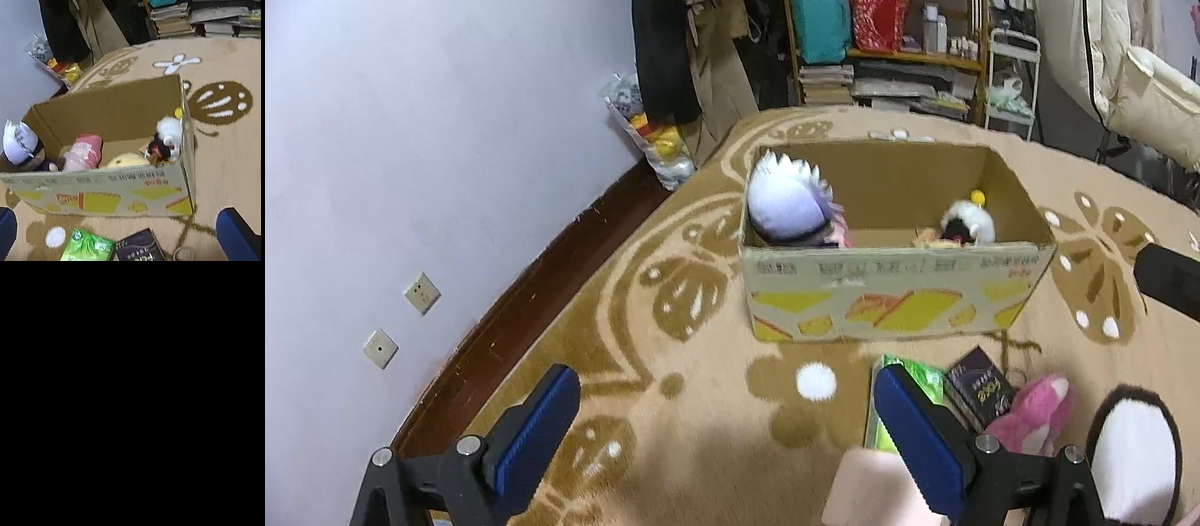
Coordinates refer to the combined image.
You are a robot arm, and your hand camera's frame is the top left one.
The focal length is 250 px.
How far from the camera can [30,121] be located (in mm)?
377

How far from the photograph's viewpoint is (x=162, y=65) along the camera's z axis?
554mm

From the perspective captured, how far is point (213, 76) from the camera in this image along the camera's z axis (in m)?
0.460

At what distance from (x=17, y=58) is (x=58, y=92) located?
0.362 meters

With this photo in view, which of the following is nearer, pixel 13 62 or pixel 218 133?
pixel 218 133

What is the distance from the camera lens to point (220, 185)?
11.76 inches

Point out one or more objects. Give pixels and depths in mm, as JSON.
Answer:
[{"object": "cardboard box", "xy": [101, 194], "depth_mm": 273}, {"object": "carpet", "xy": [257, 97], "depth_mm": 384}, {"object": "small packet", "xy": [141, 258], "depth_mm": 244}, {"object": "tissue pack", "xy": [84, 259], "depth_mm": 252}]

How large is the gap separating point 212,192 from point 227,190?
0.066ft

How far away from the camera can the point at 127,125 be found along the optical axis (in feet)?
1.273

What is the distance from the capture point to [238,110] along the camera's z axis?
1.240ft

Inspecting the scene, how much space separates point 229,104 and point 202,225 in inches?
8.56

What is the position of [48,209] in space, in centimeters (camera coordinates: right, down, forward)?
(-12.0, 11.7, 33.8)

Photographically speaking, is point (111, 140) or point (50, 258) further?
point (111, 140)

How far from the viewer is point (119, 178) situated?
24.1cm

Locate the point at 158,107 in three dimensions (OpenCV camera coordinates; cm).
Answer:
(3.9, -3.3, 35.1)

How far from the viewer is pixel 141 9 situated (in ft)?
4.066

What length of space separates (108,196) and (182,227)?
3.87 inches

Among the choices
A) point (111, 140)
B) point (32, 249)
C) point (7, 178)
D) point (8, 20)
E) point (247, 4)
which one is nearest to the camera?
point (7, 178)
